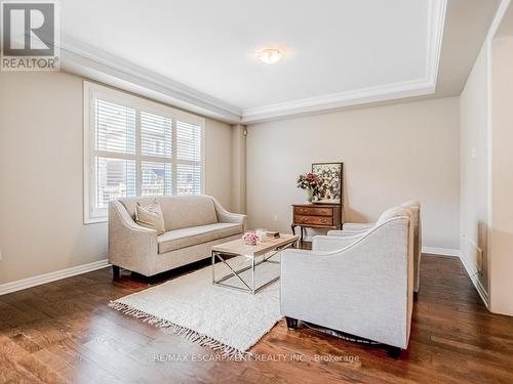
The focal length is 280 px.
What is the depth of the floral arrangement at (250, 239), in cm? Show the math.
Endpoints: (242, 238), (258, 238)
Actual size ≈ 17.2 cm
Size in pixels = 258 - 242 = 16 px
Depth = focal length · actual size / size in pixels = 280 · 17.2 / 16 = 301.0 cm
